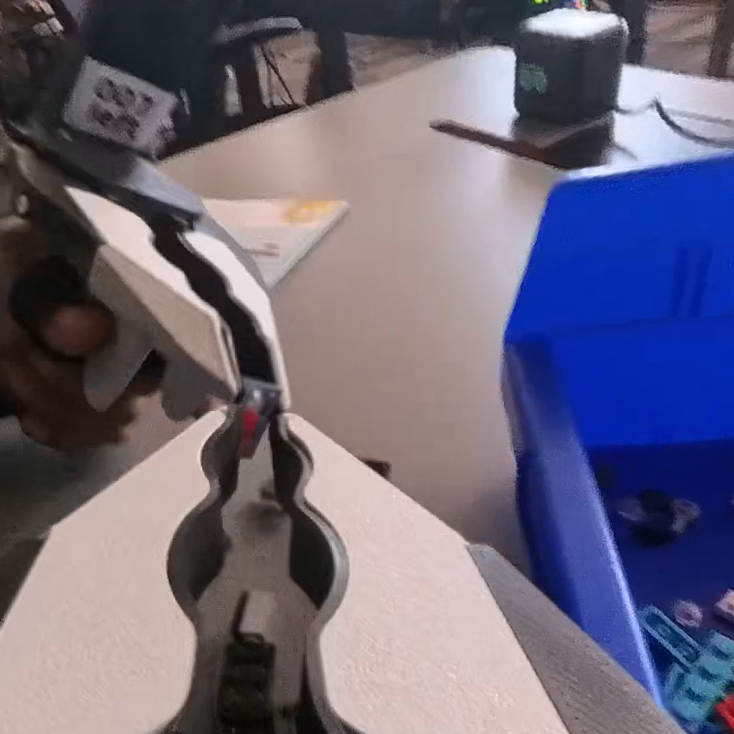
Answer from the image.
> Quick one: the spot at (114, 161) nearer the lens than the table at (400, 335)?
Yes
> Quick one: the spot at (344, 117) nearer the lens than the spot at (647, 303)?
No
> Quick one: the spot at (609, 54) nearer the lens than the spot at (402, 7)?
Yes
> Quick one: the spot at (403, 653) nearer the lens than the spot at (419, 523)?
Yes
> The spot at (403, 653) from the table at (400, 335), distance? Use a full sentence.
From the spot at (403, 653) to the table at (400, 335) it is 29.0 cm.
